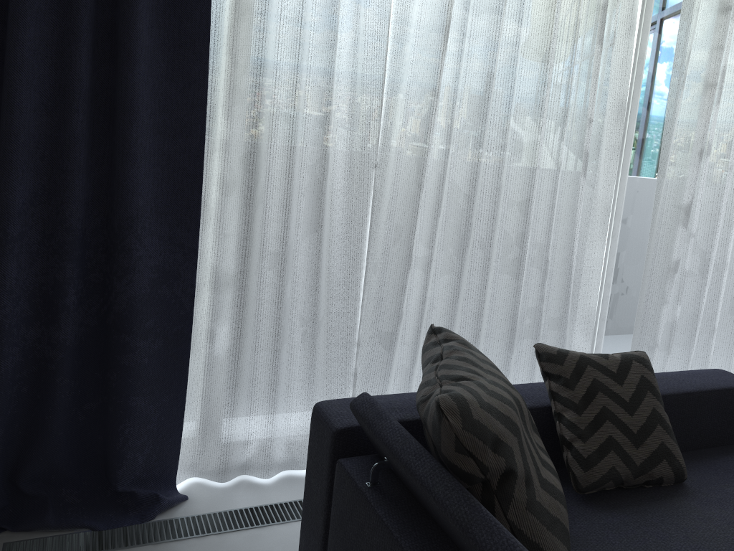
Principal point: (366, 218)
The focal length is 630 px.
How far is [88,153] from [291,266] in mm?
732

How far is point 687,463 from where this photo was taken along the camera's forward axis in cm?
197

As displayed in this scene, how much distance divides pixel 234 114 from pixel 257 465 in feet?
3.95

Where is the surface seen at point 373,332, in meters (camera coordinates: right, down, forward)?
(0.02, 0.42, 2.33)

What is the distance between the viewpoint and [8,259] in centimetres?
169

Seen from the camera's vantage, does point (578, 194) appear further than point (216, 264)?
Yes

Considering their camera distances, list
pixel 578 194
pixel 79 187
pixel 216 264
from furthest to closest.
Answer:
pixel 578 194 → pixel 216 264 → pixel 79 187

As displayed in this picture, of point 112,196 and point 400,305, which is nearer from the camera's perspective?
point 112,196

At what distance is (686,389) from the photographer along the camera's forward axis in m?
2.09

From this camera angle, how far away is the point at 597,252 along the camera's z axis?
8.79 ft

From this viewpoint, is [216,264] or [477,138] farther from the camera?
[477,138]

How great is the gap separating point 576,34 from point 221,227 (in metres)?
1.53

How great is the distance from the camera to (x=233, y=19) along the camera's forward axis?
6.51 feet

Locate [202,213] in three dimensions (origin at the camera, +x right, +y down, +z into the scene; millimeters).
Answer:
(-514, -17, 1979)

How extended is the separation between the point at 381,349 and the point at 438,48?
1094 mm

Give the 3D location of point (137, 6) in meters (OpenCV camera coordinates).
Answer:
(-0.63, -0.58, 1.74)

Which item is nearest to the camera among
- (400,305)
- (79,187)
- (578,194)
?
(79,187)

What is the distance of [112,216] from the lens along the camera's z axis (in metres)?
1.84

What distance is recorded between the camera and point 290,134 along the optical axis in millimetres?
2057

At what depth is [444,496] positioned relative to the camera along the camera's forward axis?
1140mm

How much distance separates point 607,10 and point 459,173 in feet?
2.99

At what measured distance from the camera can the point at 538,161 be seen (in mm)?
2433

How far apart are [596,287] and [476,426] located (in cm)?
172
